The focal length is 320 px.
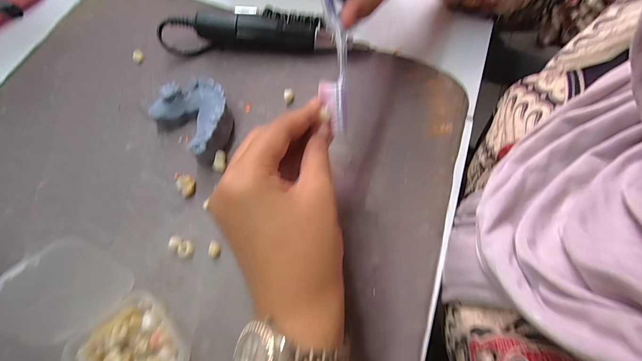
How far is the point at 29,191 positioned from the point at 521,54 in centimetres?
59.8

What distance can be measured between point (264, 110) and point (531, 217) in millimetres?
210

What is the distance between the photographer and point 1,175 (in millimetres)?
242

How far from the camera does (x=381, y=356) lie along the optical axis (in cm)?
20.0

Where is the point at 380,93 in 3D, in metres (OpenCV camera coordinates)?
(0.055, -0.080, 0.290)

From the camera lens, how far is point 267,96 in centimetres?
28.1

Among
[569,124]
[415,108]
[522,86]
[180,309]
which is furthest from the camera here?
[415,108]

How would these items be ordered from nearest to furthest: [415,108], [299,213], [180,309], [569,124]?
[299,213], [569,124], [180,309], [415,108]

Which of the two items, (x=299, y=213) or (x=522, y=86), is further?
(x=522, y=86)

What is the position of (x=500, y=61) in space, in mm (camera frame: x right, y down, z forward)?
(271, -180, 475)

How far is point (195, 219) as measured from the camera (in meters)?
0.23

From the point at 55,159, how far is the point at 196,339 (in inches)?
7.19

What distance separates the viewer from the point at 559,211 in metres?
0.17

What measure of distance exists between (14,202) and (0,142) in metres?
0.06

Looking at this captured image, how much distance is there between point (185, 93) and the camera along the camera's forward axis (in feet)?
0.85

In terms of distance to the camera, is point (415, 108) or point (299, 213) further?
point (415, 108)

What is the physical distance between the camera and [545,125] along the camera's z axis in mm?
194

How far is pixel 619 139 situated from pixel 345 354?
18.3 cm

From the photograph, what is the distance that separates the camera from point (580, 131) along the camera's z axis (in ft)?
0.59

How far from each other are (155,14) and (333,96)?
0.22 m

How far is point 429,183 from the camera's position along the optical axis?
0.25 m

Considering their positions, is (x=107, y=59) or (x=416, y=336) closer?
(x=416, y=336)

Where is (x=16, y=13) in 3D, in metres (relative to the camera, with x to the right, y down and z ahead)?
(-0.241, -0.132, 0.249)
